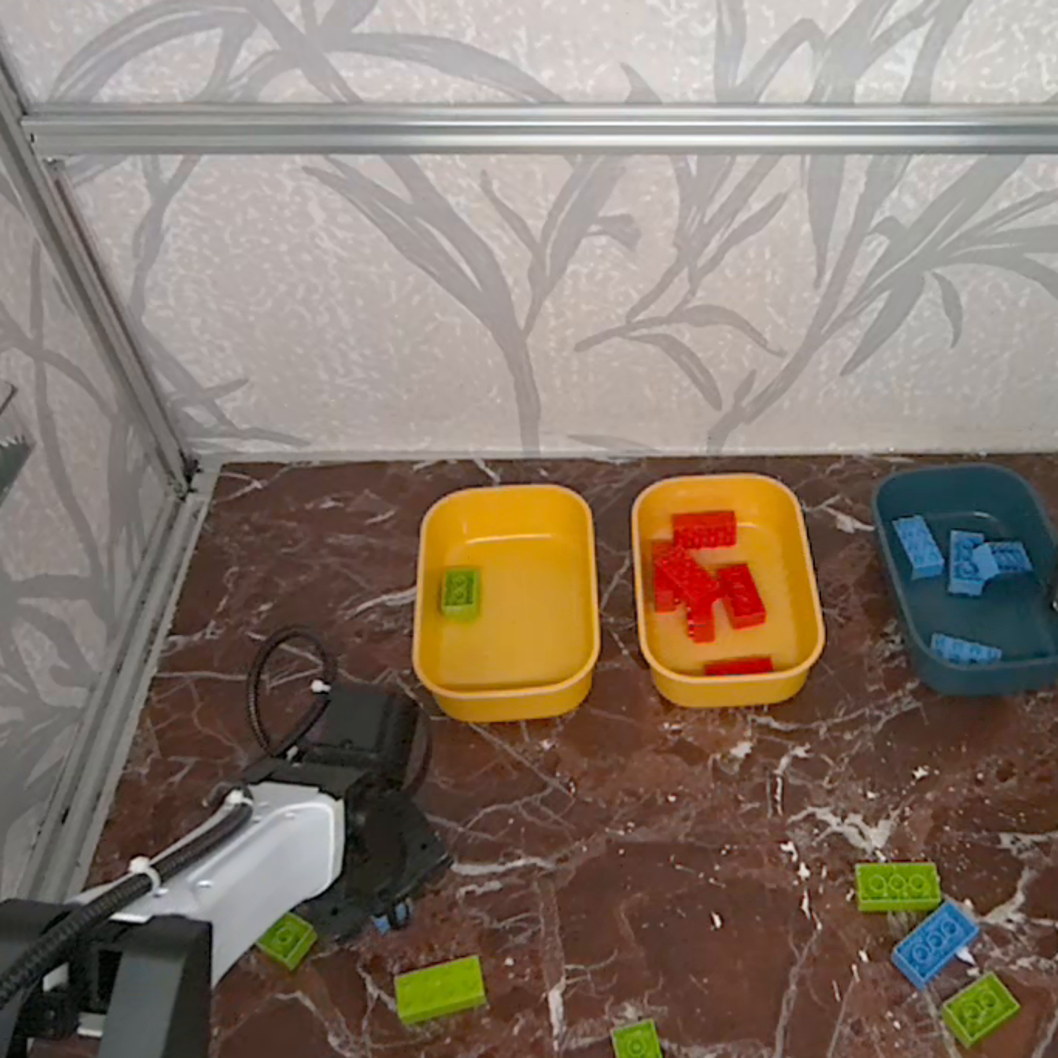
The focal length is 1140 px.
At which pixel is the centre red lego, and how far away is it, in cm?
(671, 566), 107.2 cm
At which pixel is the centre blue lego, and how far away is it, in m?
(933, 944), 0.881 m
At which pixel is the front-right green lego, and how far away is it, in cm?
(979, 1009), 85.0 cm
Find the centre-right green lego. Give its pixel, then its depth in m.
(880, 886), 0.908 m
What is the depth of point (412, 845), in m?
0.841
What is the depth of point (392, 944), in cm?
89.6
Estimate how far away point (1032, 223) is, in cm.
105.7
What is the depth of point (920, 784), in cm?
99.0
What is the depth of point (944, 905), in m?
0.898
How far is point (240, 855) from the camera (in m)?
0.559
